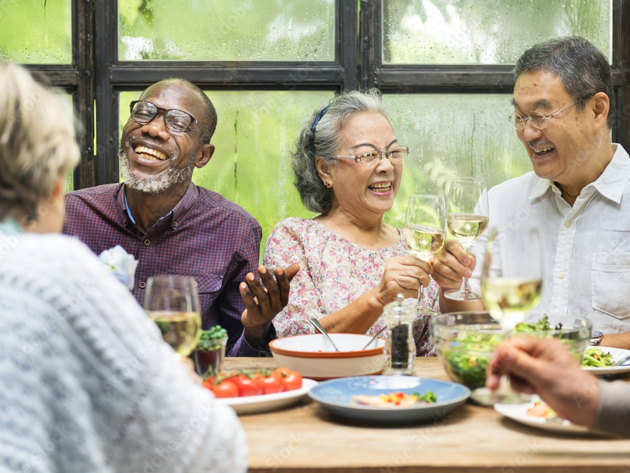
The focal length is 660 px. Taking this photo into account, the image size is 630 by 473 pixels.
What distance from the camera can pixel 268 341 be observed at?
2203 mm

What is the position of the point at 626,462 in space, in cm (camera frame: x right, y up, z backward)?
(47, -34, -100)

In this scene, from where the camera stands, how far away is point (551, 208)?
8.04ft

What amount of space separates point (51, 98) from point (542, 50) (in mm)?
1912

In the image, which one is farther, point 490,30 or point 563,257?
point 490,30

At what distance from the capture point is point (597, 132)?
7.74 feet

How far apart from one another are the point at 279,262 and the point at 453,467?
144 cm

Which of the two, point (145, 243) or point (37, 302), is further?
point (145, 243)

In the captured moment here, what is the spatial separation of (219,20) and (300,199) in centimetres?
89

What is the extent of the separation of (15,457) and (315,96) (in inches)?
95.8

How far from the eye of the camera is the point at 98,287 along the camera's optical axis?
0.83 m

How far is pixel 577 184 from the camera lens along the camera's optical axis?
7.80 ft

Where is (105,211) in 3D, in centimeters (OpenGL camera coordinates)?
(-78, 9, -248)

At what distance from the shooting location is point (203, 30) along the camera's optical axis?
118 inches

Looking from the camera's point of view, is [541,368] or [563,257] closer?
[541,368]

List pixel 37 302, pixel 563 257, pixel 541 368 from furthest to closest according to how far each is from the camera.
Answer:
pixel 563 257
pixel 541 368
pixel 37 302

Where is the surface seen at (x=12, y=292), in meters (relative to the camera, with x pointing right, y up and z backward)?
(-0.36, -0.07, -0.80)

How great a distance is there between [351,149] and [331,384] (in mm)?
1298

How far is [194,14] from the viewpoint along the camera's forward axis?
9.81 ft

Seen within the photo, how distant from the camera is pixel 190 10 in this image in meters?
2.99

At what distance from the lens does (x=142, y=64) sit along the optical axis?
9.62 feet

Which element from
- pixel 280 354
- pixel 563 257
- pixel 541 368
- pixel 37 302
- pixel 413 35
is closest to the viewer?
pixel 37 302

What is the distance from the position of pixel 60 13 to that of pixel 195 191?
111 centimetres
